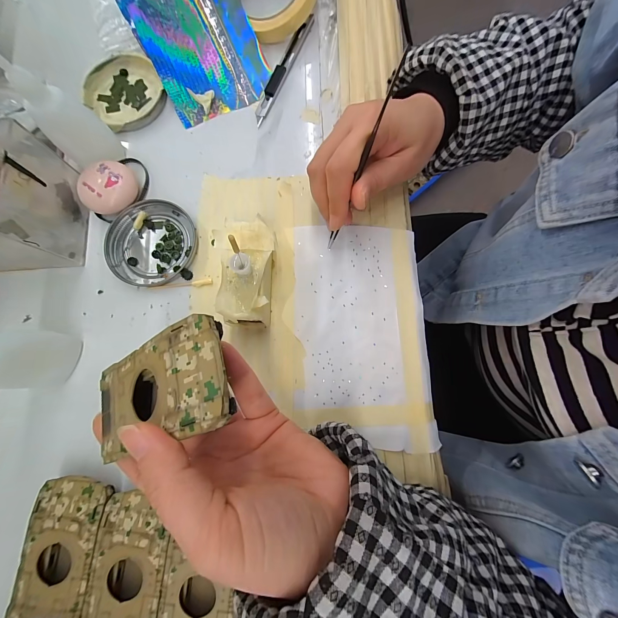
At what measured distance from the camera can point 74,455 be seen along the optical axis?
0.207 m

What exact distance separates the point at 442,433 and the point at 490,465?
7.0 centimetres

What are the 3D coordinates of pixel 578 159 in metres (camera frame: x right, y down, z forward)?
(0.171, -0.095, 0.173)

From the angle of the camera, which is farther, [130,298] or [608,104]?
[130,298]

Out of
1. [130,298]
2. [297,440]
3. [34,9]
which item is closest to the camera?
[297,440]

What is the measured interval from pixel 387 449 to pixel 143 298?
0.786ft

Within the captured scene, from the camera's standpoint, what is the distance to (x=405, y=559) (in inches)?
4.24

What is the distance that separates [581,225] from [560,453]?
0.150 meters

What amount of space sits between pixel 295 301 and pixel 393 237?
0.341 feet

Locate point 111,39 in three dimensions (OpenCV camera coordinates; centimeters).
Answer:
(-20.9, -28.5, 28.8)

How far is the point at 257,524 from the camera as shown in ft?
0.343

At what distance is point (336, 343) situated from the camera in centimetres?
22.8

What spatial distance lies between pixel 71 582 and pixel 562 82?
1.785ft

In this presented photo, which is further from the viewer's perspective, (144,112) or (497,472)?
(144,112)

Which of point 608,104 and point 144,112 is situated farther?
point 144,112

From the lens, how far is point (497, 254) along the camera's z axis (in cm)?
23.6

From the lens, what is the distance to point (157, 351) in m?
0.130

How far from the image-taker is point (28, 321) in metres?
0.240

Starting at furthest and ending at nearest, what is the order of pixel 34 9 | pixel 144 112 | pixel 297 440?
pixel 34 9
pixel 144 112
pixel 297 440

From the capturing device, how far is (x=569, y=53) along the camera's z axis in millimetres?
227

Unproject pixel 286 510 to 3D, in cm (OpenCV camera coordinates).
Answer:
(-0.9, 8.3, 11.2)

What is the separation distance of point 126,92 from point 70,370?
27.6cm

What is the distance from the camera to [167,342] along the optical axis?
0.413ft
